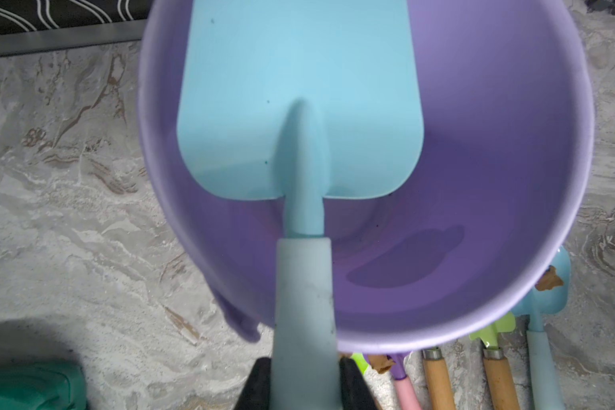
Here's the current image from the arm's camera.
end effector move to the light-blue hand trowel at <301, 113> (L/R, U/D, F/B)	4 millimeters left, then 77 millimeters up, then 52 millimeters forward.
